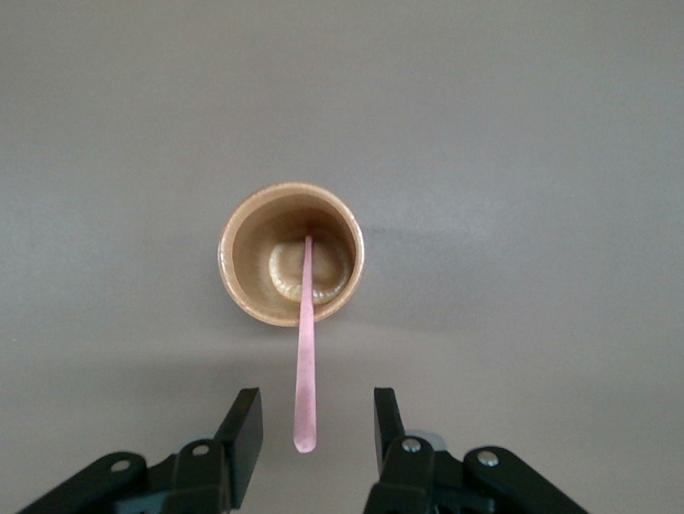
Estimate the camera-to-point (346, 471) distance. approximately 0.347 meters
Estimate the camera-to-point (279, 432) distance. approximately 0.350 meters
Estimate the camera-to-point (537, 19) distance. approximately 0.373 meters
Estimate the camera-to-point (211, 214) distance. approximately 0.365 meters
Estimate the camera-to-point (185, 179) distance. approximately 0.368 meters
